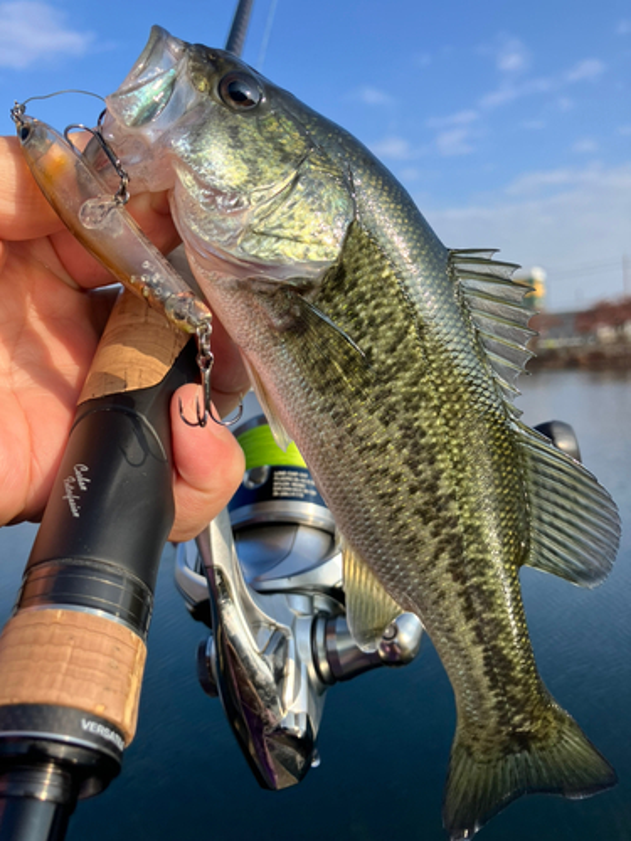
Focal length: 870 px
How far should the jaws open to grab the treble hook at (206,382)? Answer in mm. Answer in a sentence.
In reality, the treble hook at (206,382) is 14 millimeters wide.
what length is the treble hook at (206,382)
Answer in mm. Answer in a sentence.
The estimate for the length of the treble hook at (206,382) is 24 millimeters.
